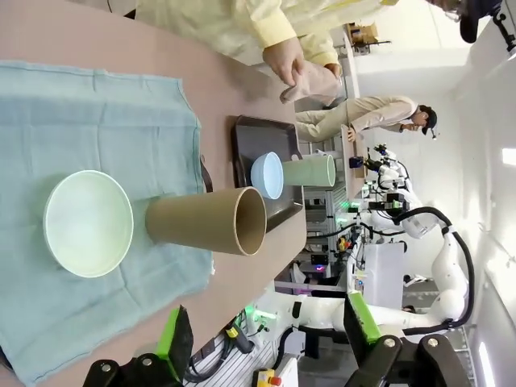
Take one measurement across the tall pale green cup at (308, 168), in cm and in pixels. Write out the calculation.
True span ≈ 7.7 cm
Edge pixels: (308, 157), (308, 185)
Span in the image = 185 - 157 = 28 px
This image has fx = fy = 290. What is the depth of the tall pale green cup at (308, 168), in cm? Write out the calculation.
Depth = focal length * true span / span in the image = 290 * 7.7 / 28 = 79.8 cm
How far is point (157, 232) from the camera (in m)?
0.408
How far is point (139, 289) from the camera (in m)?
0.404
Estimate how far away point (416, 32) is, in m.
3.322
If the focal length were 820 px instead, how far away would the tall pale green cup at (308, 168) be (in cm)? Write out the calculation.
Depth = focal length * true span / span in the image = 820 * 7.7 / 28 = 225.5 cm
